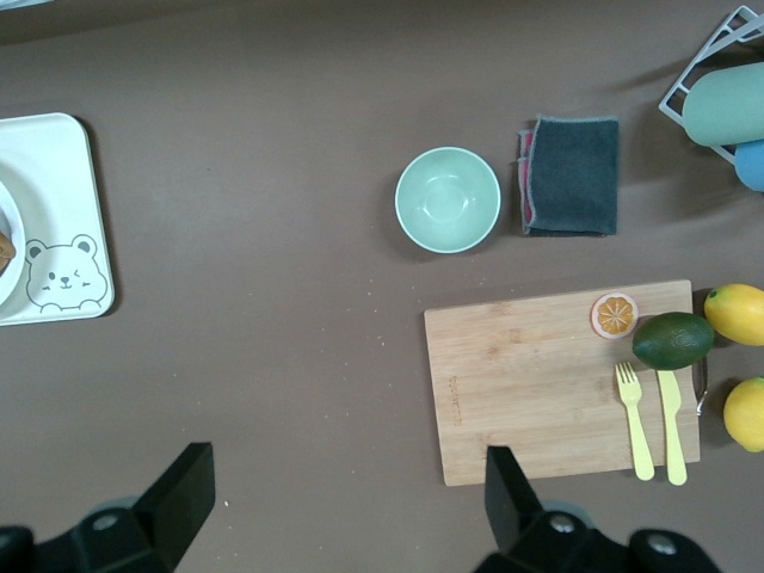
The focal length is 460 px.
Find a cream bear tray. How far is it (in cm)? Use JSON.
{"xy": [45, 166], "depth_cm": 60.3}
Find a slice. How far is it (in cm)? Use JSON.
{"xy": [614, 310], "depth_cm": 56.6}
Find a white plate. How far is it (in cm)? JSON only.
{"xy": [12, 226], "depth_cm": 61.6}
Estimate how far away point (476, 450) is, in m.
0.603
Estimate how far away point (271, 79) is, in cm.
57.5
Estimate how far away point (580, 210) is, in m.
0.545
